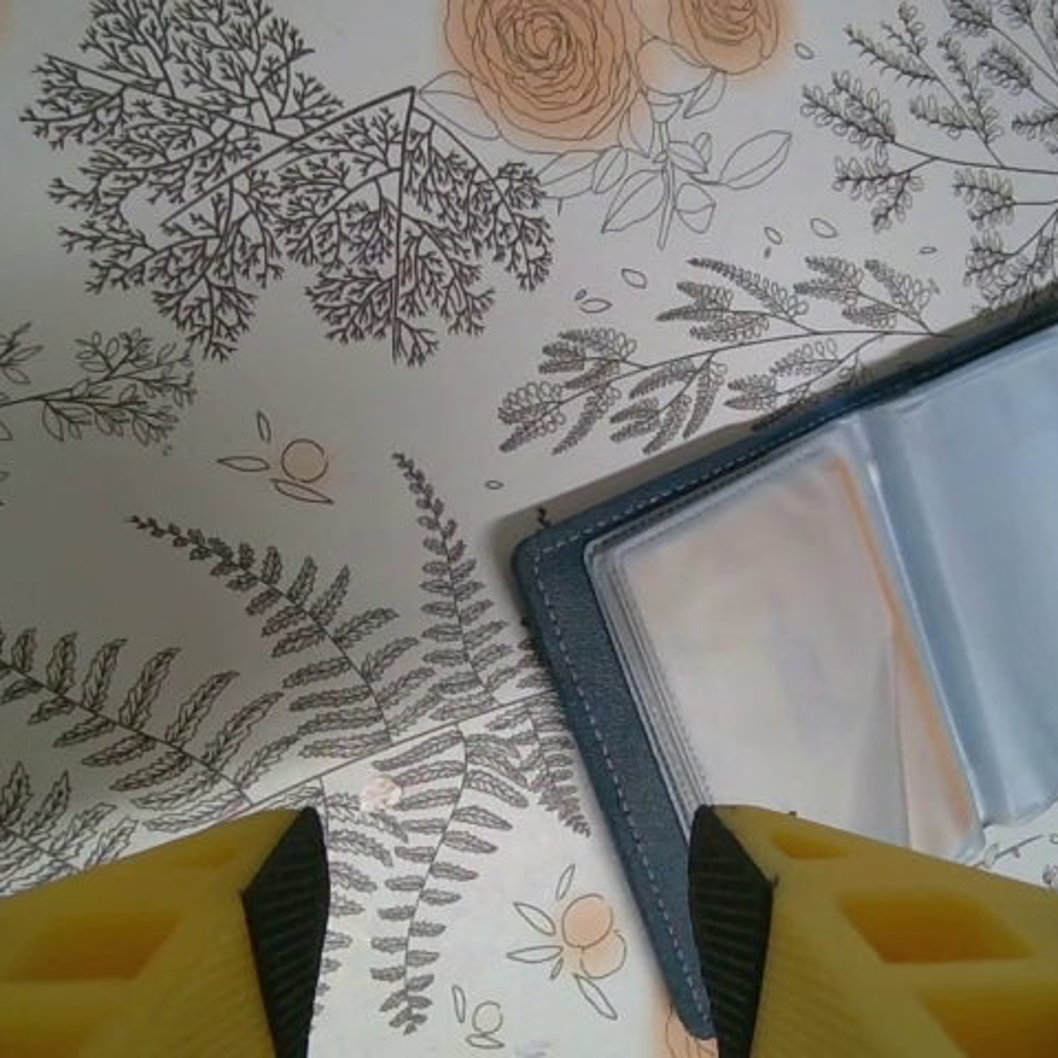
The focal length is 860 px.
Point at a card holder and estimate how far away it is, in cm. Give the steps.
Location: (878, 618)
Opposite edges: (792, 422), (983, 839)
Apparent span = sqrt((983 - 792)**2 + (839 - 422)**2) = 459 px
Actual span ~ 9.9 cm
Distance = focal length * actual span / apparent span = 860 * 9.9 / 459 = 18.5 cm
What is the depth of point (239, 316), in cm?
13.9
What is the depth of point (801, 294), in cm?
17.8
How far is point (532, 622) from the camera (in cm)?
15.3
